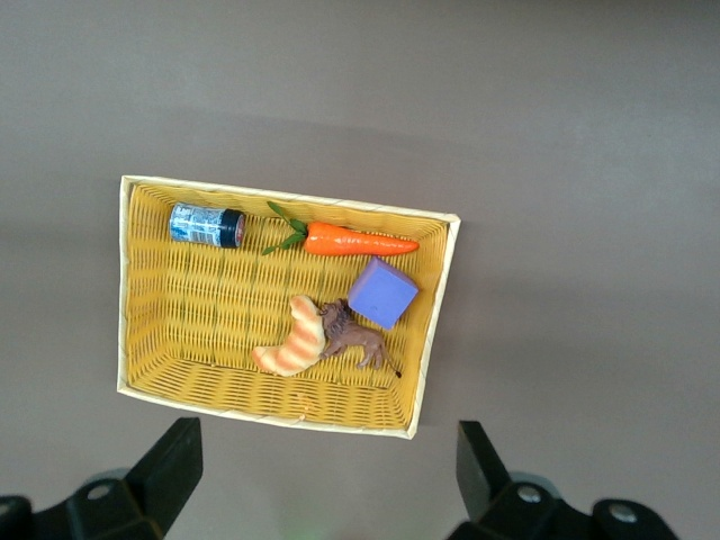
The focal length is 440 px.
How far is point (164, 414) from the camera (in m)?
0.627
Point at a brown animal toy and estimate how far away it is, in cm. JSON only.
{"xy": [354, 339], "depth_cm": 57.4}
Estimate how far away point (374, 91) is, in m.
0.534
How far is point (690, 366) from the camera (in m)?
0.605
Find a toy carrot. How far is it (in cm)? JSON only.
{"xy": [350, 241], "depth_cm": 54.1}
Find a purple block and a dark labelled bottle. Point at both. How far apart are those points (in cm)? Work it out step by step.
Purple block: pixel (383, 291), depth ≈ 53.0 cm
Dark labelled bottle: pixel (206, 223), depth ≈ 51.7 cm
Offset across the image ≈ 22.6 cm
Depth offset = 53.0 - 51.7 = 1.3 cm
Straight-line distance = √(offset across the image² + depth offset²) = √(22.6² + 1.3²) = 22.6 cm
